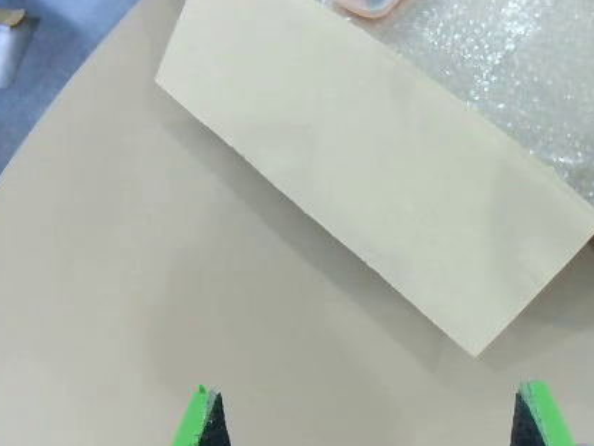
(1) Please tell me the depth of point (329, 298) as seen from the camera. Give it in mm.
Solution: About 394 mm.
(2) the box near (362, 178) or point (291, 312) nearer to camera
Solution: That would be the box near (362, 178).
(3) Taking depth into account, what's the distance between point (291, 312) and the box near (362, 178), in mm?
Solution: ~123 mm
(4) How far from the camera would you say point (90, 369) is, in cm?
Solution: That's 42.6 cm.
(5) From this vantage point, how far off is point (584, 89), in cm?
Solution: 36.9 cm from the camera.
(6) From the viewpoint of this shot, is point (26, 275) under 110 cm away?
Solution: Yes
